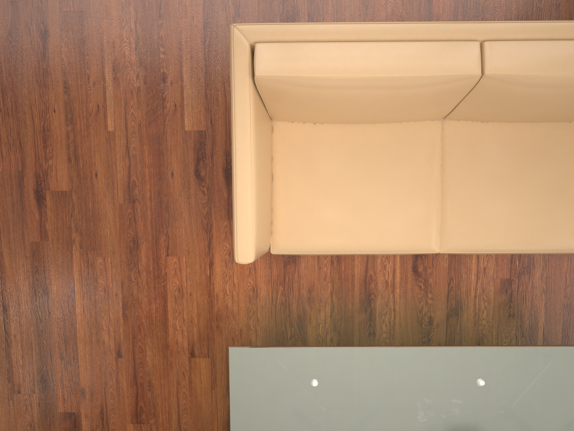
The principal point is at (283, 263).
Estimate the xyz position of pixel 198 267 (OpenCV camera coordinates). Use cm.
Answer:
(-45, 2, 265)

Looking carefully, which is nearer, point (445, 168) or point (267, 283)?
point (445, 168)

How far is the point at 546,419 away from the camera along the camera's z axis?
7.04ft

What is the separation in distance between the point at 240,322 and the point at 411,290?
3.07 ft

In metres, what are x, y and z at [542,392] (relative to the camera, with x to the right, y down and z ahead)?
(1.12, 0.56, 2.13)

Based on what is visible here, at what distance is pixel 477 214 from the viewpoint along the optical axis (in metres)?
2.19

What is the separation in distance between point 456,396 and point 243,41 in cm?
167

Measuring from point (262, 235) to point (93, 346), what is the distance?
133 centimetres

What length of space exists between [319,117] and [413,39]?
46 centimetres

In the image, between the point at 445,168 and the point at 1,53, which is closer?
the point at 445,168

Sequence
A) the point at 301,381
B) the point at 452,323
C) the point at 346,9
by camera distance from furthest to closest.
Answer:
the point at 452,323, the point at 346,9, the point at 301,381

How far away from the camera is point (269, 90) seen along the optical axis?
71.4 inches

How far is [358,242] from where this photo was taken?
7.22ft

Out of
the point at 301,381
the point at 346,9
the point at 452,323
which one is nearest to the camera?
the point at 301,381

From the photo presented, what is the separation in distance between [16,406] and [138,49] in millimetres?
2030

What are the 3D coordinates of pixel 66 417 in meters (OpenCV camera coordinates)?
(-1.20, 0.85, 2.74)

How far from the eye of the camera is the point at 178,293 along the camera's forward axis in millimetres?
2663

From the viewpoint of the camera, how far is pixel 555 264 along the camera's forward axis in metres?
2.63

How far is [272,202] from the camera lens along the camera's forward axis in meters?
2.21

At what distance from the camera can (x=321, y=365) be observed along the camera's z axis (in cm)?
213

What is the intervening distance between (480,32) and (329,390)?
4.93ft

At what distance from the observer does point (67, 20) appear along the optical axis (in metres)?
2.51

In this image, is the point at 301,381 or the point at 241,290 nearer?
the point at 301,381
